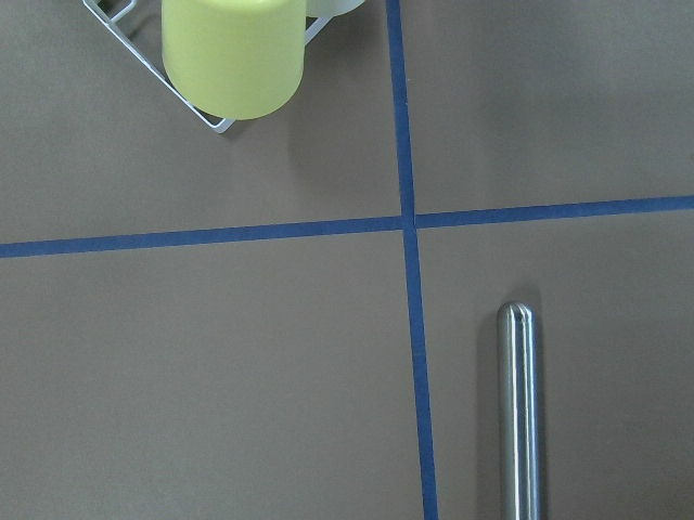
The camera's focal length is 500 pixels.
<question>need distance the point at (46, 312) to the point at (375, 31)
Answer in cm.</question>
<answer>~30.4 centimeters</answer>
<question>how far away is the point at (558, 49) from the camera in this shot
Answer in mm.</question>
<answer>Approximately 357 millimeters.</answer>
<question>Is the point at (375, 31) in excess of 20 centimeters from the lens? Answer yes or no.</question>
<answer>yes</answer>
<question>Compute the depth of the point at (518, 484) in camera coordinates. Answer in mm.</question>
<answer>339 millimeters from the camera.</answer>
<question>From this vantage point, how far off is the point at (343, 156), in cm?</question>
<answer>Maybe 35.5 centimeters.</answer>
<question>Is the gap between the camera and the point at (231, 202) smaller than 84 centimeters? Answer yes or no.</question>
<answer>yes</answer>
